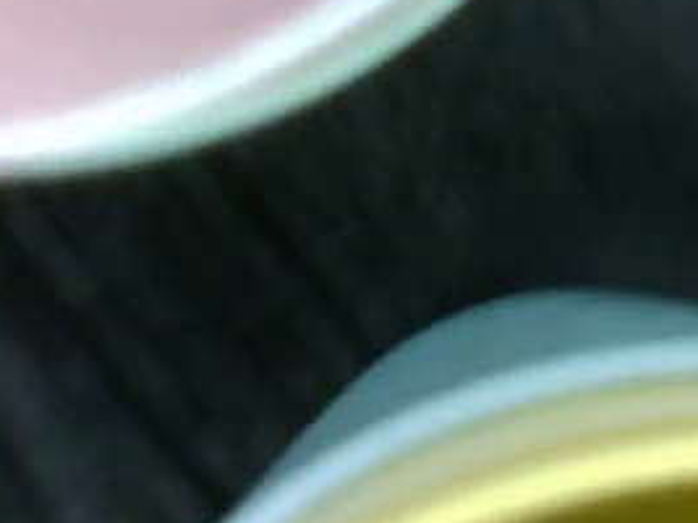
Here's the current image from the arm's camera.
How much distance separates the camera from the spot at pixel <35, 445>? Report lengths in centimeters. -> I'd estimate 17.5 centimeters.
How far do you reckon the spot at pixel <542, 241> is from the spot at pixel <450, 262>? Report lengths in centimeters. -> I get 1.0 centimeters.
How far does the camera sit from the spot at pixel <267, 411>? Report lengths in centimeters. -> Its depth is about 17.3 centimeters.
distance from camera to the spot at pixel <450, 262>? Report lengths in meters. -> It's roughly 0.170 meters from the lens.
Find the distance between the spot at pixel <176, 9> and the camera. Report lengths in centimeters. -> Maybe 16.4 centimeters.
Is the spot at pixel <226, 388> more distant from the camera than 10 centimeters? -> Yes
